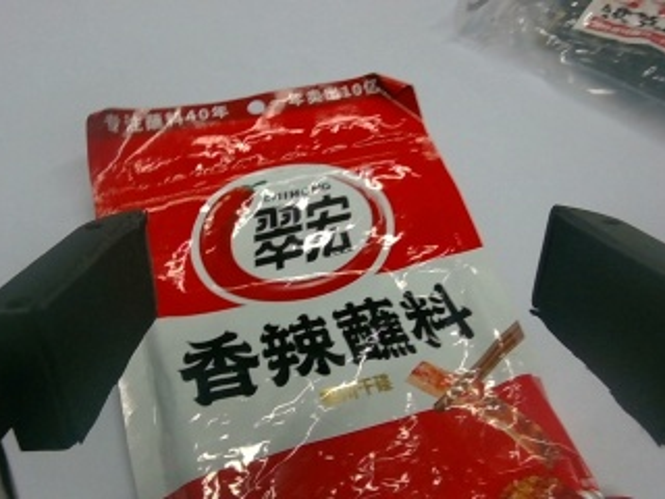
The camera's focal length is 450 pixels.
packet (x, y): x=323, y=312
depth to the spot at pixel x=362, y=55 (inches): 11.1
